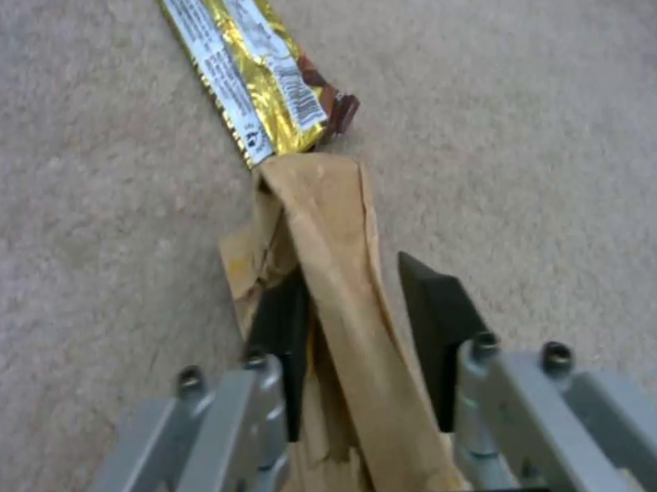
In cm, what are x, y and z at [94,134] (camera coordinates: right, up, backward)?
(-11.4, 4.1, -16.7)

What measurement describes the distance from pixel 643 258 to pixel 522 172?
11.6cm

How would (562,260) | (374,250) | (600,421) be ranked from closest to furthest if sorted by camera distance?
(600,421) < (374,250) < (562,260)

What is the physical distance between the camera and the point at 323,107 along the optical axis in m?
0.211

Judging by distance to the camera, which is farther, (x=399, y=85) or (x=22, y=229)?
(x=399, y=85)

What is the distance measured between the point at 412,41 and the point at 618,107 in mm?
257

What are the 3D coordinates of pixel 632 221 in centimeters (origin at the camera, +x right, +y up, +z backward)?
(25.9, 1.5, -29.1)

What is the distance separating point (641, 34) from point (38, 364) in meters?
0.698

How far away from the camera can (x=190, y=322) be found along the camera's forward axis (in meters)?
0.149

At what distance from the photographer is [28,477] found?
11.5cm

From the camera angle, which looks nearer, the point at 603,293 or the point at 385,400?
the point at 385,400

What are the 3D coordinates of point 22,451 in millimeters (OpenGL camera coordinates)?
(-103, -52, -117)

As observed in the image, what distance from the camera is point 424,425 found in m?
0.107

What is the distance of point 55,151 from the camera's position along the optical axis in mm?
157

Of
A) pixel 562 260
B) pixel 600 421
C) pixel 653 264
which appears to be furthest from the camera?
pixel 653 264

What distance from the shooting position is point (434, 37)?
298 millimetres

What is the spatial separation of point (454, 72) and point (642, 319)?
0.646 ft

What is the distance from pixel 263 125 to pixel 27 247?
4.42 inches

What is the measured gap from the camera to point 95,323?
0.450 ft

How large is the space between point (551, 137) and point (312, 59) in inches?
8.56

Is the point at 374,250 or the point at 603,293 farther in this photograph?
the point at 603,293

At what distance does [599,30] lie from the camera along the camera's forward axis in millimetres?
434

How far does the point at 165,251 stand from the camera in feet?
0.514
